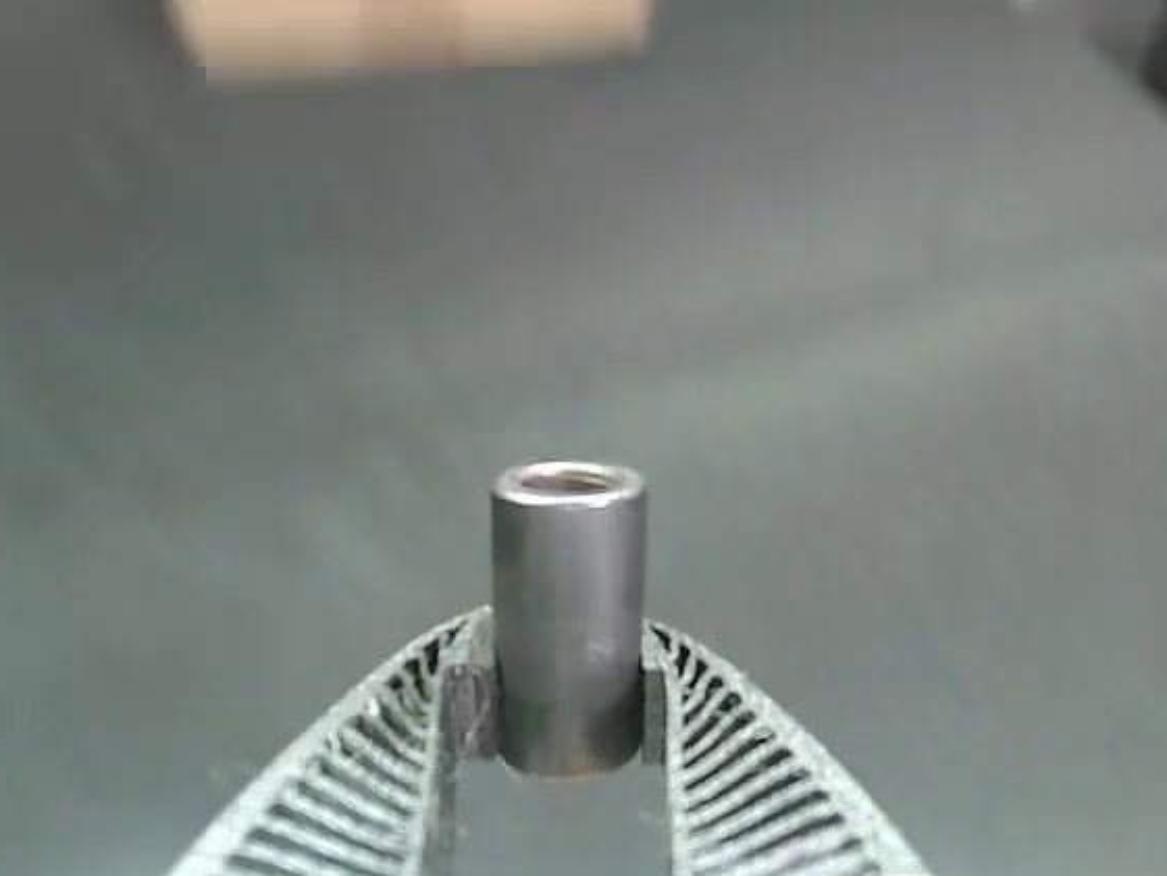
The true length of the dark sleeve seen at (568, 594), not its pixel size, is 41 mm.
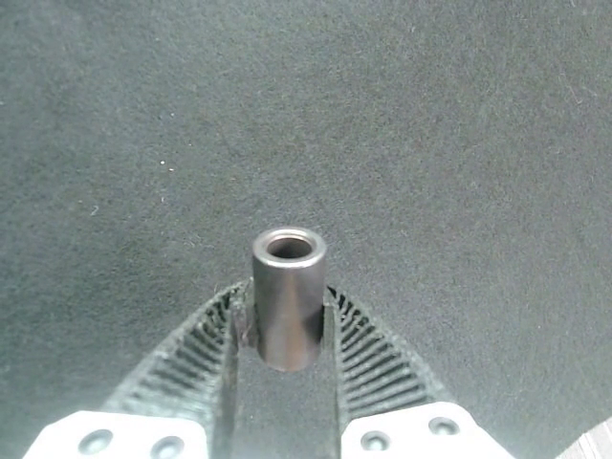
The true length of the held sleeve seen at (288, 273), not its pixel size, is 41 mm.
